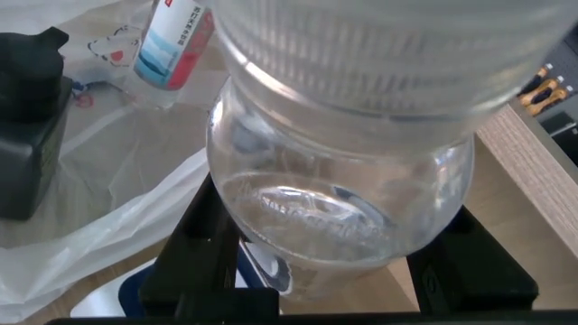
Who is nearer to the camera, the spot at (22,186) or the spot at (175,22)? Format: JSON
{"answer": "spot at (22,186)"}

Estimate depth: the spot at (23,259). Measure in centimetres. Format: JSON
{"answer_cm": 16.5}

Which of these two is further from the camera: the spot at (65,177), the spot at (144,120)? Format: JSON
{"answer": "spot at (144,120)"}

Please tell me the depth of the spot at (192,89) as seen from the camera. Measure in centimetres. Format: JSON
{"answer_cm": 34.8}

What's the distance from my viewpoint to the spot at (90,88)? Measure in centimetres. Format: JSON
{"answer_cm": 30.0}

If you stretched a string from the spot at (90,88) straight to the spot at (22,186), how long would it be? Measure in centimetres. Format: JSON
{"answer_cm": 15.7}

